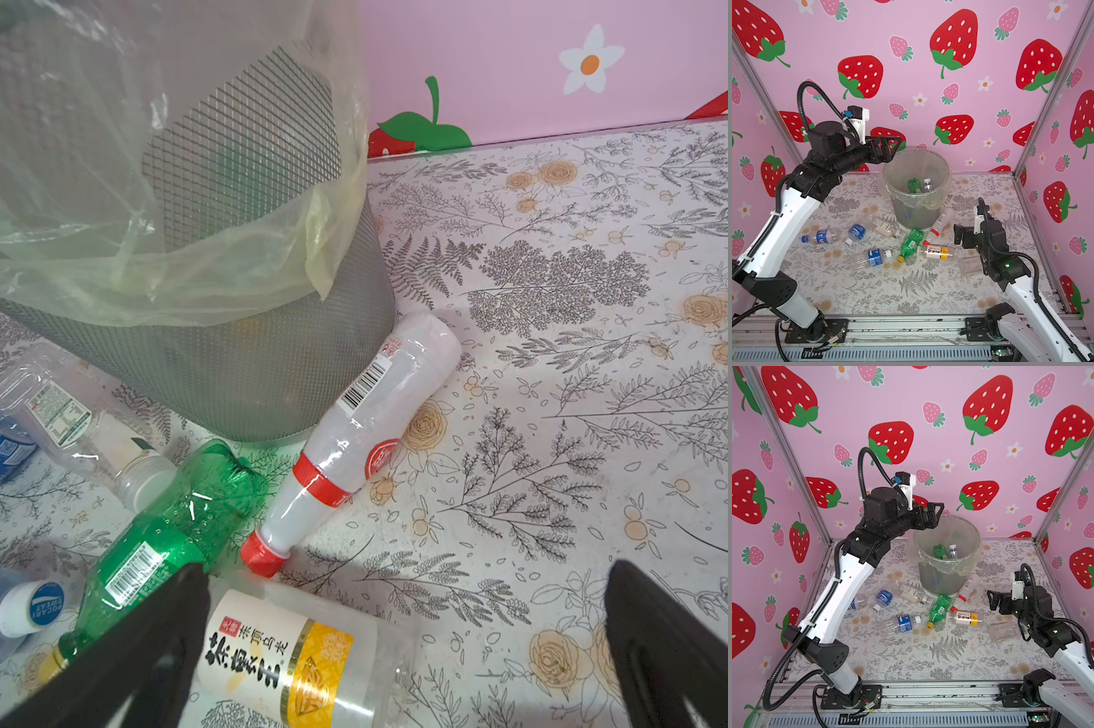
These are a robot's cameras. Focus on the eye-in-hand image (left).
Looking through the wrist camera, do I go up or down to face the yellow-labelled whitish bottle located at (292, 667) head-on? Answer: Move the hand down.
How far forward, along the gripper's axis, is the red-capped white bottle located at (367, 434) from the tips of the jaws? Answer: It's 0.167 m.
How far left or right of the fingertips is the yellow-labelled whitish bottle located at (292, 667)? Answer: My estimate is 0.058 m to the left.
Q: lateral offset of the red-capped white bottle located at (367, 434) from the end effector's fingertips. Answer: Looks like 0.024 m to the left.
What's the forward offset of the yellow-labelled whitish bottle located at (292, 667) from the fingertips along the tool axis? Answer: 0.060 m or so.
